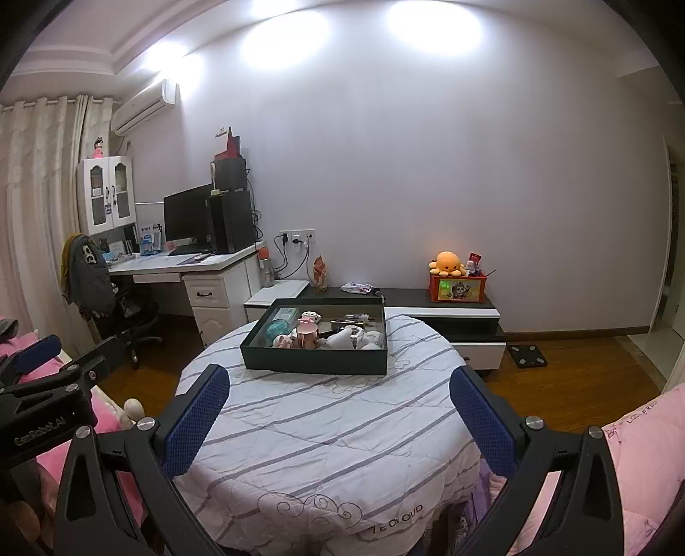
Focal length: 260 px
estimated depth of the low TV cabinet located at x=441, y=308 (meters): 1.39
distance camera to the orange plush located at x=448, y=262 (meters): 1.38
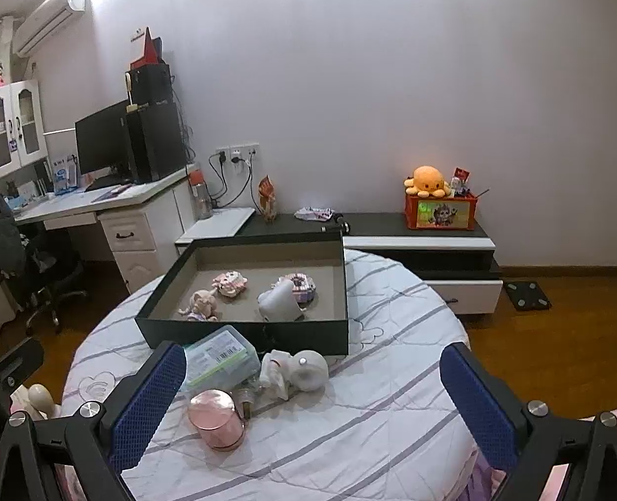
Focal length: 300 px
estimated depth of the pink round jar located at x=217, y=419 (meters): 0.23
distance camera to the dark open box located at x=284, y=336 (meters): 0.34
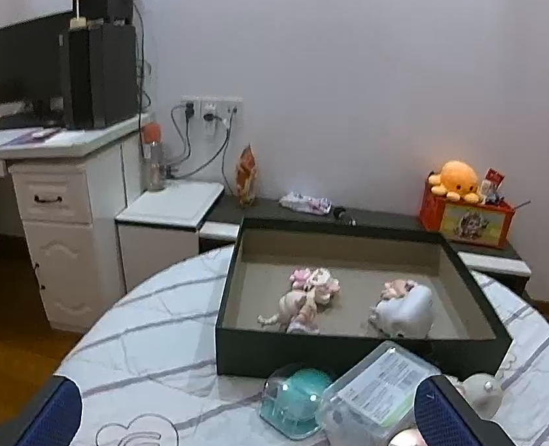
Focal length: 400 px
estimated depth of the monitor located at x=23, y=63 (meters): 1.34
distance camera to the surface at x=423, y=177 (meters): 1.54
